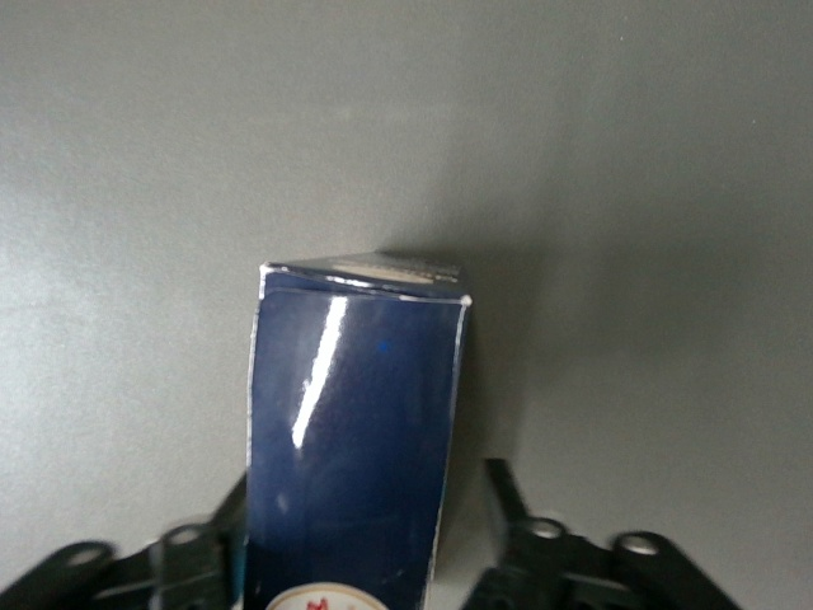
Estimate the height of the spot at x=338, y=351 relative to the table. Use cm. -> Its height is 12.7 centimetres.
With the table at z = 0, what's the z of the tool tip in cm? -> I'd estimate 6.0 centimetres.
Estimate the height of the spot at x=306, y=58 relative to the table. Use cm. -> It's 0.0 centimetres up.
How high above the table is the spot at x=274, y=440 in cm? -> Its height is 12.6 centimetres.
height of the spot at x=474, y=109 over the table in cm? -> It's 0.0 centimetres up.
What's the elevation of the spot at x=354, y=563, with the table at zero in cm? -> It's 12.6 centimetres up.
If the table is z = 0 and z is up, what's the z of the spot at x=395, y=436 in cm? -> It's 12.6 centimetres up.
